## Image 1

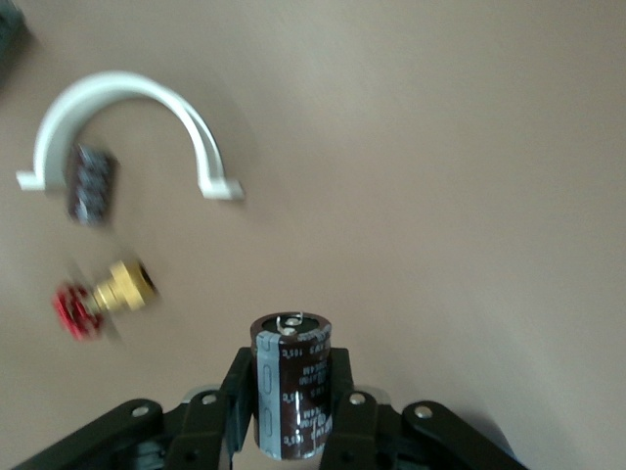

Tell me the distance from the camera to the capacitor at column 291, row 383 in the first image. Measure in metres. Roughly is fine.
0.13
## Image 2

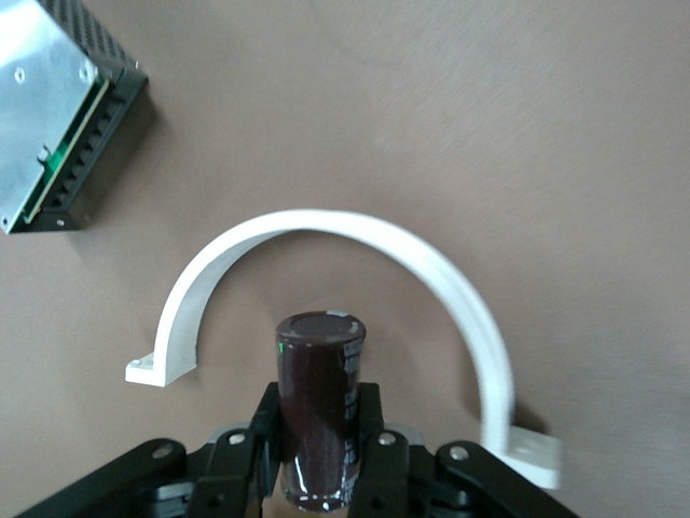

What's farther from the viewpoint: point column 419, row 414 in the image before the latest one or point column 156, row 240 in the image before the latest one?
point column 156, row 240 in the image before the latest one
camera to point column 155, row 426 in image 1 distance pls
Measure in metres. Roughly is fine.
0.11
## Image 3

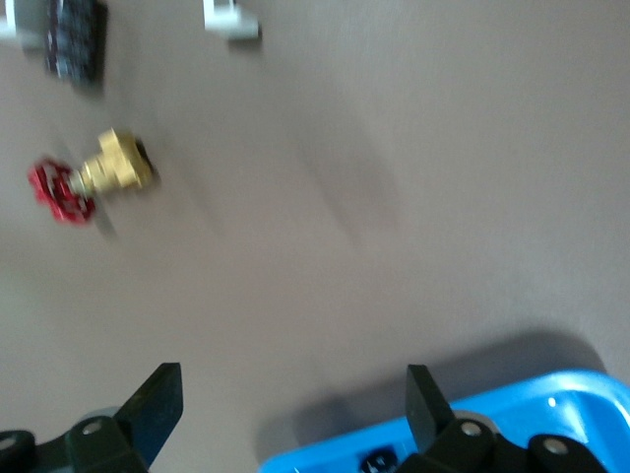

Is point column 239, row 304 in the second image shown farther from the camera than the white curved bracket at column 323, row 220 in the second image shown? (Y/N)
Y.
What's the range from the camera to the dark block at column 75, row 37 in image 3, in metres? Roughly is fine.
0.26
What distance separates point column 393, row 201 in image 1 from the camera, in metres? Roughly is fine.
0.31
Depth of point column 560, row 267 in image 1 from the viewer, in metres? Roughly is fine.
0.29
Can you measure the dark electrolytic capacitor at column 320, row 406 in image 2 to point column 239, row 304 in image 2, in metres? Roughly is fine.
0.10
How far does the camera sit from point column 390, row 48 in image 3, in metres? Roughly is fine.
0.23
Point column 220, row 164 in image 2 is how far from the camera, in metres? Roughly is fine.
0.20
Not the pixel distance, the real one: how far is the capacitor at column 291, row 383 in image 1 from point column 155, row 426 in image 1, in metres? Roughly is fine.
0.04
